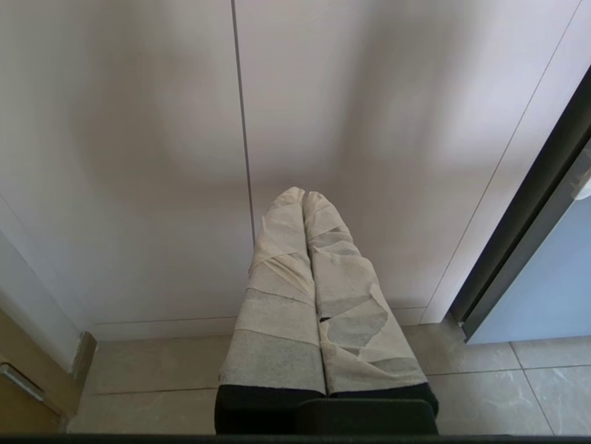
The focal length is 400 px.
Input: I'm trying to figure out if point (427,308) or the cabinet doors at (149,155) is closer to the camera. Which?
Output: the cabinet doors at (149,155)
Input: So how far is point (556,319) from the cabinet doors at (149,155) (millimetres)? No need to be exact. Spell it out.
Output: one thousand fifty-two millimetres
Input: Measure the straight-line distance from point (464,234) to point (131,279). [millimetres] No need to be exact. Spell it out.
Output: seven hundred forty-three millimetres
